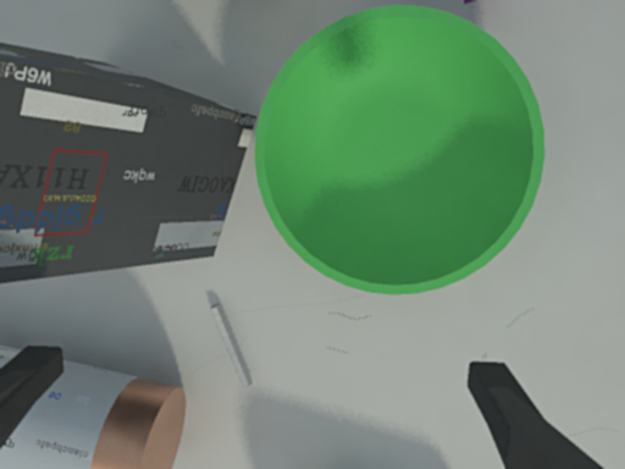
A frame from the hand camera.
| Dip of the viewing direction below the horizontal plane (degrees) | 76 degrees |
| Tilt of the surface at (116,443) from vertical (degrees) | 58 degrees |
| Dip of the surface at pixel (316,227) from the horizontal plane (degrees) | 55 degrees |
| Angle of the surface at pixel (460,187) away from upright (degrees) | 66 degrees |
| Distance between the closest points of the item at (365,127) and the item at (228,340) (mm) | 45 mm |
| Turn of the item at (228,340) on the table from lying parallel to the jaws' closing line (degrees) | 67 degrees |
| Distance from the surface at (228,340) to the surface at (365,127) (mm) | 87 mm |
